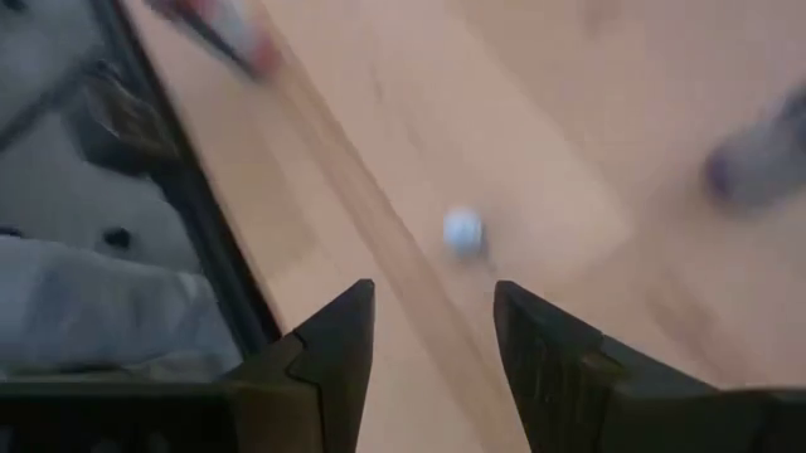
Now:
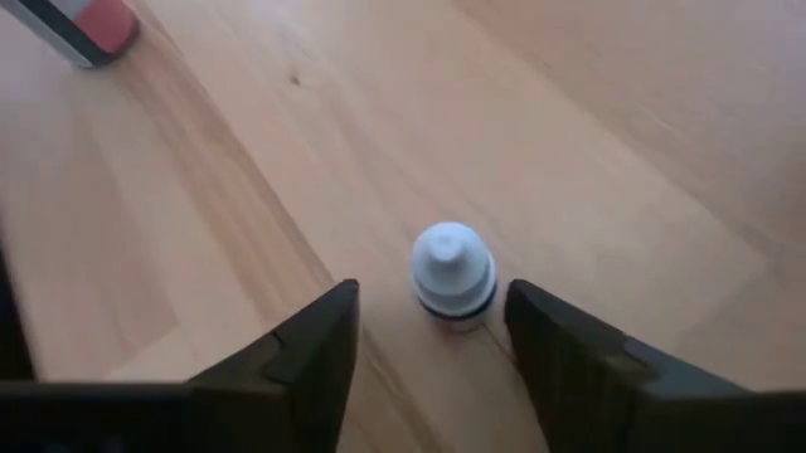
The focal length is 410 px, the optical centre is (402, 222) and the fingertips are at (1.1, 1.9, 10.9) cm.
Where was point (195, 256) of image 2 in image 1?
[328, 209]
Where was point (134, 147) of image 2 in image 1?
[284, 139]
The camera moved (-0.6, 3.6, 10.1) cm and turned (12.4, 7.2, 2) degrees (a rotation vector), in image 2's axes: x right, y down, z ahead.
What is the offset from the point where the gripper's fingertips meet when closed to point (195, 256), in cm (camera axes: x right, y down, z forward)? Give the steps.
Same point in image 1: (328, 209)
Lens distortion: small
Without the rotation = (328, 209) rotated by (-12.4, -7.2, -2) degrees = (272, 303)
Disparity in x = 272 - 195 = 77 px
Pixels from centre = 272 - 402 = -130 px
Depth = (focal length * move right - pixels from centre * move ahead) / disparity = (410 * (-0.6) - (-130) * 10.1) / 77 = (-246 - (-1313)) / 77 = 1067 / 77 = 13.9 cm
Right of the camera = (x - centre x) * depth / focal length = (195 - 402) * 13.9 / 410 = -7.0 cm
Down from the camera = (y - centre y) * depth / focal length = (256 - 222) * 13.9 / 410 = 1.2 cm
From the fingertips = (right, down, depth) - fingertips = (-7.0, 1.2, 13.9) - (1.1, 1.9, 10.9) = (-8.1, -0.7, 3.0) cm
Between the fingers? no
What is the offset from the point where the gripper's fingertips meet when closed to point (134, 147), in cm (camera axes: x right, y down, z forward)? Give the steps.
Same point in image 1: (284, 139)
Lens distortion: small
Without the rotation = (284, 139) rotated by (-12.4, -7.2, -2) degrees = (227, 232)
Disparity in x = 227 - 134 = 93 px
Pixels from centre = 227 - 402 = -175 px
Depth = (focal length * move right - pixels from centre * move ahead) / disparity = (410 * (-0.6) - (-175) * 10.1) / 93 = (-246 - (-1767.5)) / 93 = 1521.5 / 93 = 16.4 cm
Right of the camera = (x - centre x) * depth / focal length = (134 - 402) * 16.4 / 410 = -10.7 cm
Down from the camera = (y - centre y) * depth / focal length = (147 - 222) * 16.4 / 410 = -3.0 cm
From the fingertips = (right, down, depth) - fingertips = (-10.7, -3.0, 16.4) - (1.1, 1.9, 10.9) = (-11.8, -4.9, 5.5) cm
Between the fingers? no
